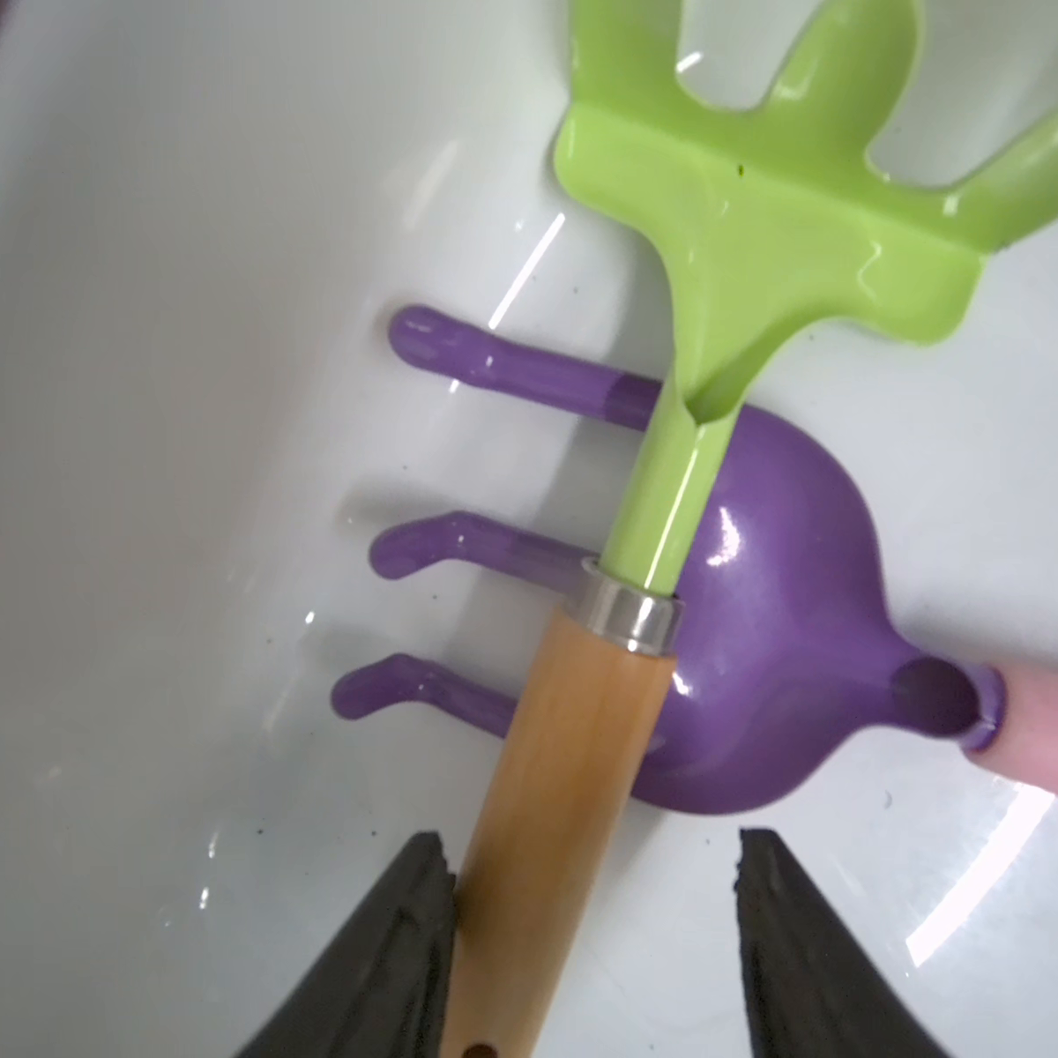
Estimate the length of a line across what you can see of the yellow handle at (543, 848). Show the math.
Real span ≈ 2.0 cm
Edges: (477, 824), (598, 869)
Span in the image = √((598 − 477)² + (869 − 824)²) = 129 px
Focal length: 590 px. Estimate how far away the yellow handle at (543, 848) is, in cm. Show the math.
Distance from the camera = focal length × real span ÷ span in the image = 590 × 2.0 ÷ 129 = 9.1 cm
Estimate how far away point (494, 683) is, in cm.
11.8
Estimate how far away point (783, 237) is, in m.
0.094
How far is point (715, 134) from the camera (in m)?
0.092
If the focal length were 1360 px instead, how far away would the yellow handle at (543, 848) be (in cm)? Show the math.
Distance from the camera = focal length × real span ÷ span in the image = 1360 × 2.0 ÷ 129 = 21.1 cm
